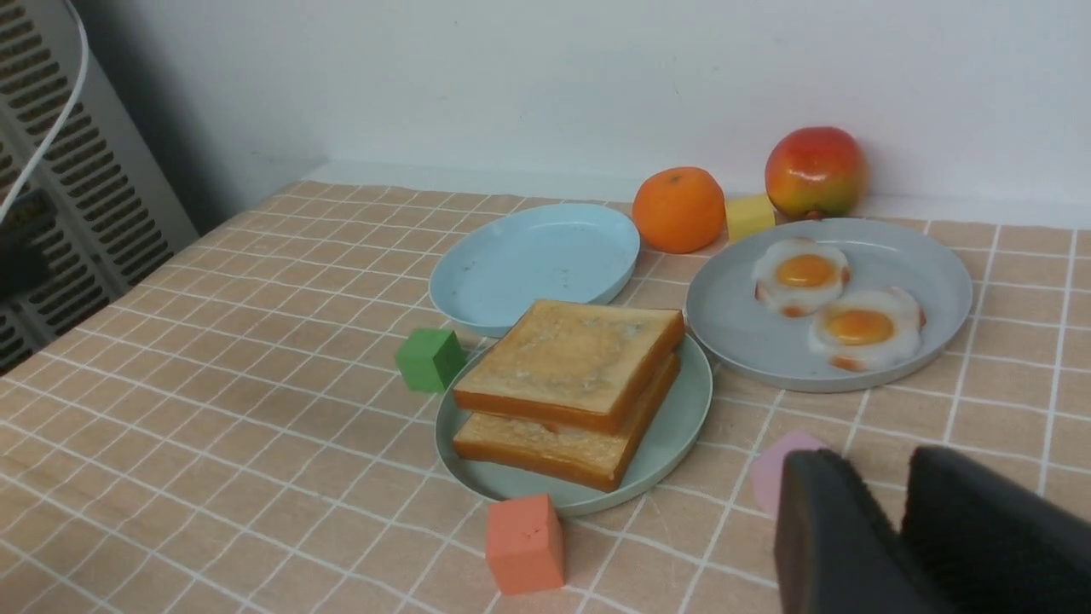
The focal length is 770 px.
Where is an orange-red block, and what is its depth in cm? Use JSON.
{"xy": [524, 540], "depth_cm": 40.4}
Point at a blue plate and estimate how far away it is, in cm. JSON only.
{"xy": [555, 252], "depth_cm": 69.9}
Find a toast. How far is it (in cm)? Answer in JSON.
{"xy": [574, 454], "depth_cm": 46.9}
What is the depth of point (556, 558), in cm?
41.3
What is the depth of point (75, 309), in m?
1.052
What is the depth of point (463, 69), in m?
0.807
